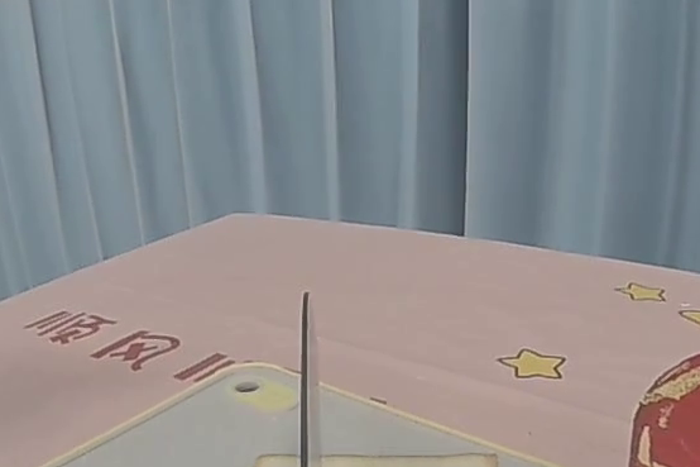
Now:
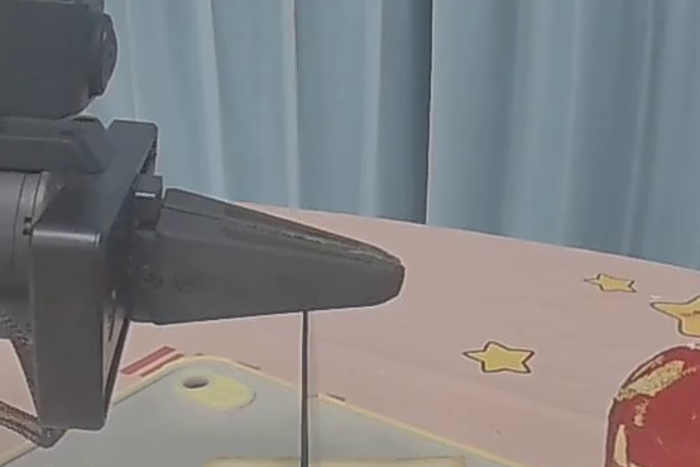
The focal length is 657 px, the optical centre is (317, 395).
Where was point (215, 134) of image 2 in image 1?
[257, 148]
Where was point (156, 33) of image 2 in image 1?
[197, 47]
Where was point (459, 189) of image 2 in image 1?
[497, 200]
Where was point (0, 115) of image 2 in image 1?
moved
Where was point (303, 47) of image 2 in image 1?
[342, 62]
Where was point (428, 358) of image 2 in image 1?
[465, 365]
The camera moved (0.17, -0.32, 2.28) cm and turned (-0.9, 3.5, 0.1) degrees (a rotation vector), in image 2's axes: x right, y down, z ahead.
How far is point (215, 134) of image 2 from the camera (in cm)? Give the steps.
Same point in image 1: (257, 148)
Lens distortion: too large to triangulate
Depth by eye ≈ 126.9 cm
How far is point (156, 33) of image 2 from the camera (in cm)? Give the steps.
Same point in image 1: (197, 47)
Lens distortion: too large to triangulate
Depth by eye ≈ 125.1 cm
